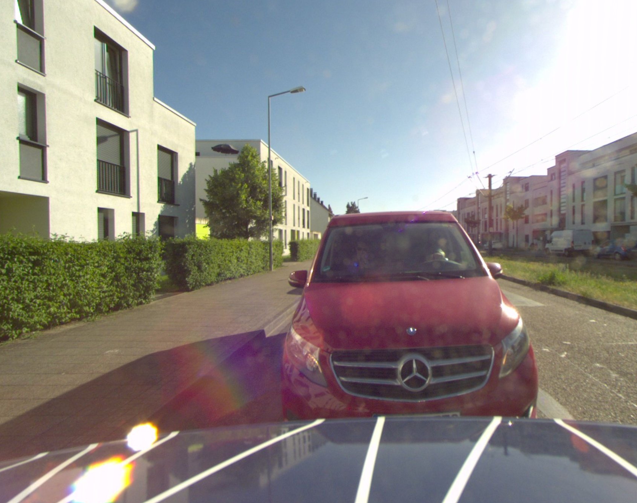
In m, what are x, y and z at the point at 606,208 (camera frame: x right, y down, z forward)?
(33.32, -4.98, 33.91)

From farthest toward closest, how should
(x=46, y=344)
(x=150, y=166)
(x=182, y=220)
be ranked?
(x=182, y=220)
(x=150, y=166)
(x=46, y=344)

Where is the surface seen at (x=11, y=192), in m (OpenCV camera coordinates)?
(-7.16, -1.44, 9.87)

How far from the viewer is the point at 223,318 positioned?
25.1 ft

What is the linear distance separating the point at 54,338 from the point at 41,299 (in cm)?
77

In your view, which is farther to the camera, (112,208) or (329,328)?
(112,208)

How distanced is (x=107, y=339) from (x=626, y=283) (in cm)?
1467

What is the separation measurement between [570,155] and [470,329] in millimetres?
50470

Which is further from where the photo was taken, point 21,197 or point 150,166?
point 150,166

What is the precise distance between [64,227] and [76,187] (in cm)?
125

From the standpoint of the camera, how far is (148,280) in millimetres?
8486

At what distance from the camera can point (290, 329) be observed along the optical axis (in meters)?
2.68

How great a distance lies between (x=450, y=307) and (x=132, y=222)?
1398 centimetres

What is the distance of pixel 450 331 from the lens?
2222 millimetres

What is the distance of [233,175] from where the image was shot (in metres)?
17.8

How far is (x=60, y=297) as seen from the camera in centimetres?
656

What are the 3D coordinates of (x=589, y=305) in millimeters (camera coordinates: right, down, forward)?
(5936, 1179, 6519)

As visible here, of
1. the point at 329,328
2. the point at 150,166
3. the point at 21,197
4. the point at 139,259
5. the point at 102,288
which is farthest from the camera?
the point at 150,166

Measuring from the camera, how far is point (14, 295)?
586 centimetres

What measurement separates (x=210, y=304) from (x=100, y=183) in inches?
259

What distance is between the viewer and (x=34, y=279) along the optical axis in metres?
6.10

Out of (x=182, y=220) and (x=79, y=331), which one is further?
(x=182, y=220)

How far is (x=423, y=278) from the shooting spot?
327 cm
